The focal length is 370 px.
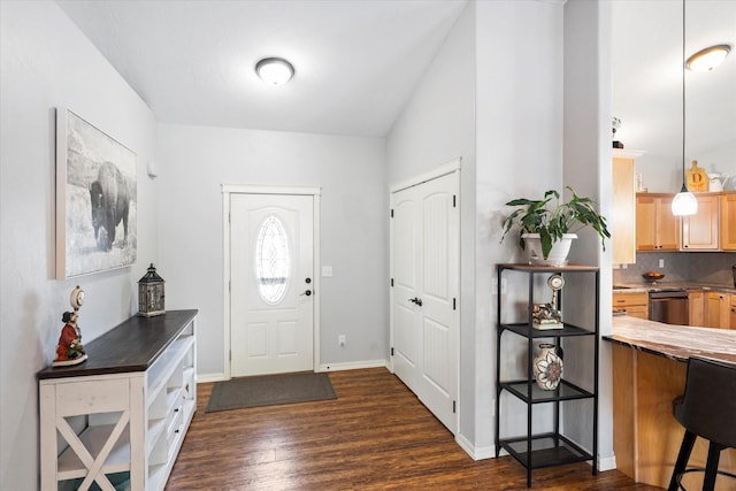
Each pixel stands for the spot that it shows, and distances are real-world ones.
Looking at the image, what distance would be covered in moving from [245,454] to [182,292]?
196 cm

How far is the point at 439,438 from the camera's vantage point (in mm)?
2824

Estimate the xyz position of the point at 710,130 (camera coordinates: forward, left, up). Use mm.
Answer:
(4500, -4109, 1381)

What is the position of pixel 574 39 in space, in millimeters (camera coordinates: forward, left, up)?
(2629, -1448, 1444)

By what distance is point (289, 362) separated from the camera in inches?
167

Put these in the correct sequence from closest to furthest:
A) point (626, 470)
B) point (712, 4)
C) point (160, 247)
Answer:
point (626, 470)
point (712, 4)
point (160, 247)

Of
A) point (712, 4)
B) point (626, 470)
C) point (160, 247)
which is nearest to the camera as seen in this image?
point (626, 470)

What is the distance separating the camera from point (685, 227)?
15.6 ft

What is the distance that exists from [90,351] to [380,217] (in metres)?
3.06

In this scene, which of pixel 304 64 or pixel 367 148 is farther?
pixel 367 148

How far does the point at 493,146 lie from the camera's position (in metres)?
2.58

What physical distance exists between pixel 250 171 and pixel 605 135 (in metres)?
3.30

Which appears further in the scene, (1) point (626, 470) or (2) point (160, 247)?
(2) point (160, 247)

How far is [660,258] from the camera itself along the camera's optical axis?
5102 millimetres

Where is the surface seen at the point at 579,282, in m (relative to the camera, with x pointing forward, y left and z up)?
(2.62, -1.47, -0.26)

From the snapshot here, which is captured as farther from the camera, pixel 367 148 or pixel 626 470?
pixel 367 148

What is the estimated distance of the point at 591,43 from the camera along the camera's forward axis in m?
2.49

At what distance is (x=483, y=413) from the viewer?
101 inches

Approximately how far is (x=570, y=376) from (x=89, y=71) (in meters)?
3.74

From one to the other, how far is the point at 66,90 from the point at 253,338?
285 cm

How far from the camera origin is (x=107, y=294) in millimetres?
2541

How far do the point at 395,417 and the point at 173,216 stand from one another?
294 cm

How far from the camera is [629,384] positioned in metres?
2.36
